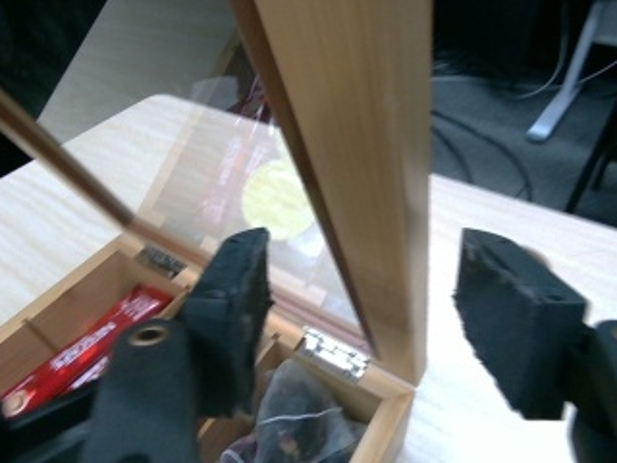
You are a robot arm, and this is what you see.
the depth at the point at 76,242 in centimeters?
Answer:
Depth: 41.7 cm.
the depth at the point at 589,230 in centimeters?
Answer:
It's about 37.0 cm away.
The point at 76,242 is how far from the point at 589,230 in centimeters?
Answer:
approx 48.5 cm
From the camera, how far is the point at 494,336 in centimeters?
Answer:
Depth: 7.9 cm.
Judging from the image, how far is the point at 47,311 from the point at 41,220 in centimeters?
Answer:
My estimate is 21.9 cm.
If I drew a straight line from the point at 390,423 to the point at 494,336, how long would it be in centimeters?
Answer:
Around 13.9 cm, point to point.
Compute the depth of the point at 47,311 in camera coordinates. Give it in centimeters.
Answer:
Roughly 26.8 cm.
